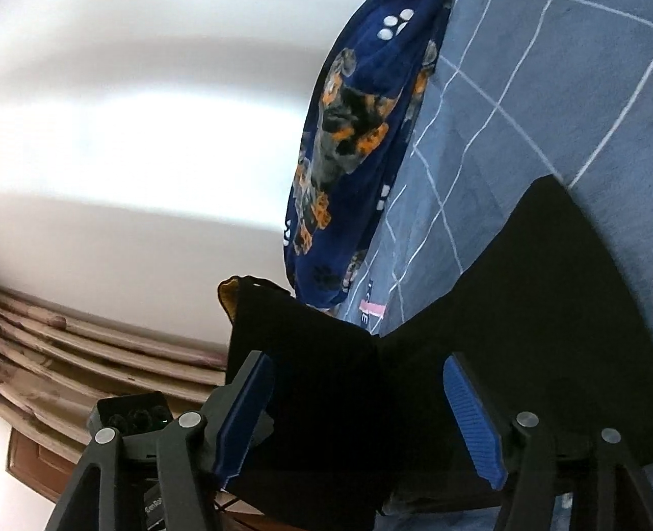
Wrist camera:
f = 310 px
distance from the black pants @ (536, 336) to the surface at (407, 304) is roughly 22 cm
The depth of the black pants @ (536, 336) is 14 cm.
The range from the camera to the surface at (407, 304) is 35 cm.
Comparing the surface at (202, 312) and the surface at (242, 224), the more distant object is the surface at (202, 312).
